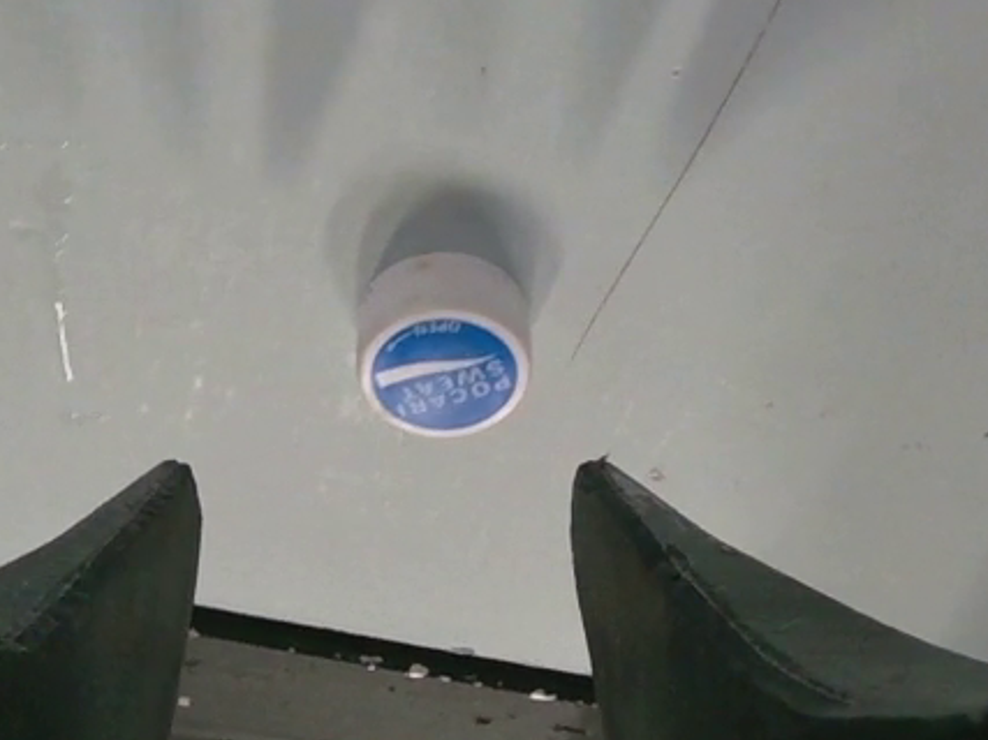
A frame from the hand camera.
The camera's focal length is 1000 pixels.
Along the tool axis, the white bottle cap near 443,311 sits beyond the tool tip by 3 centimeters.
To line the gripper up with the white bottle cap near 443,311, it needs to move 1 centimeter to the right.
